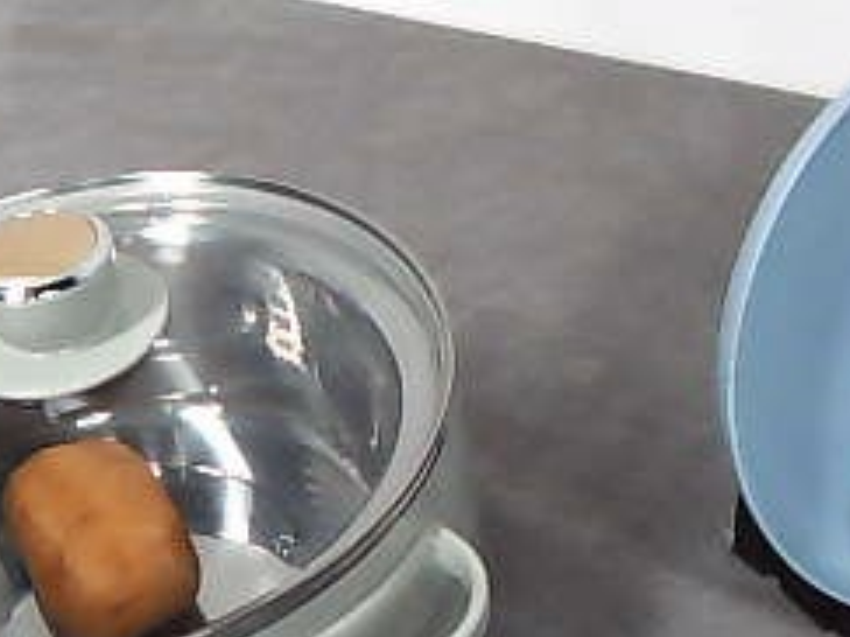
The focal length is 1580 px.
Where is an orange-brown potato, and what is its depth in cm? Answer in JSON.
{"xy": [96, 523], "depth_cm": 51.9}
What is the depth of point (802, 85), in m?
0.793
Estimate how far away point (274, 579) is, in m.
0.592
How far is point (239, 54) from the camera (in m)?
0.915
